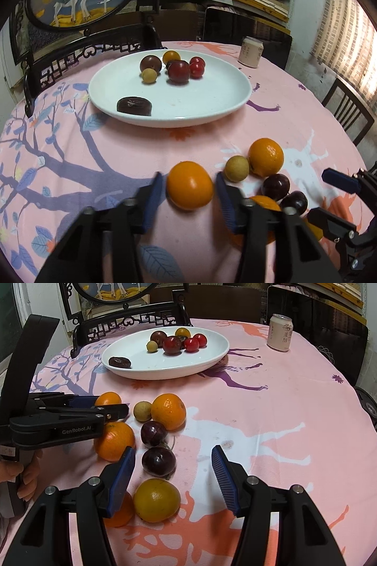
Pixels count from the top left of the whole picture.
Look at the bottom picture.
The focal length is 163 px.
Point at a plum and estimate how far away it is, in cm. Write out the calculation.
Position in the image: (158, 461)
Endpoints: (142, 458), (176, 465)
Span in pixels = sqrt((176 - 142)**2 + (465 - 458)**2) = 35 px
Actual span ~ 3.1 cm
Distance from the camera = focal length * actual span / span in pixels = 163 * 3.1 / 35 = 14.4 cm
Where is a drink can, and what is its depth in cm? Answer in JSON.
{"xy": [280, 332], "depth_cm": 30.6}
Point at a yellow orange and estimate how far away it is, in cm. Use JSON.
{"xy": [157, 500], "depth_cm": 10.2}
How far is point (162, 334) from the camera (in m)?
0.339
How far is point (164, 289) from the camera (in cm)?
97.9
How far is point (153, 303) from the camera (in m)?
1.057
